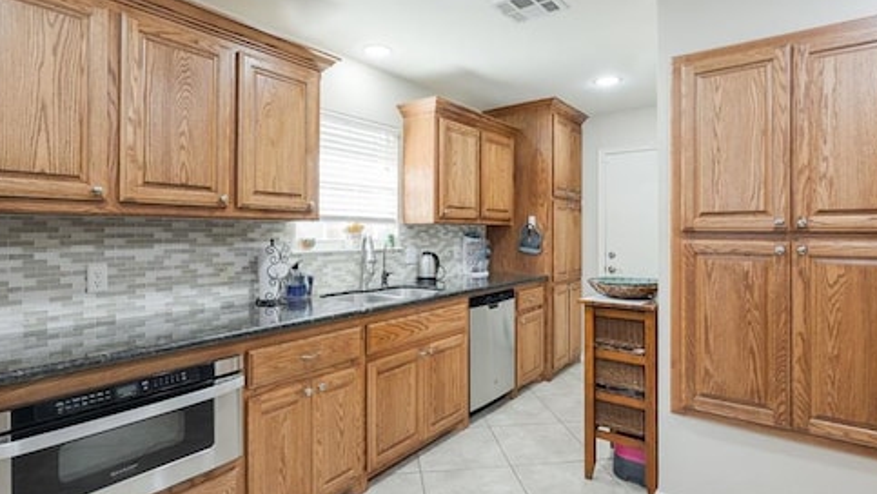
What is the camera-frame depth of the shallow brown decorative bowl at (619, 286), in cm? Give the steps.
Edges: (589, 285), (658, 290)
Real span across the line of sight ≈ 36.2 cm
Span in pixels = sqrt((658 - 589)^2 + (290 - 285)^2) = 69 px
Focal length ≈ 470 px
Distance from the camera = focal length * real span / span in pixels = 470 * 36.2 / 69 = 246.6 cm
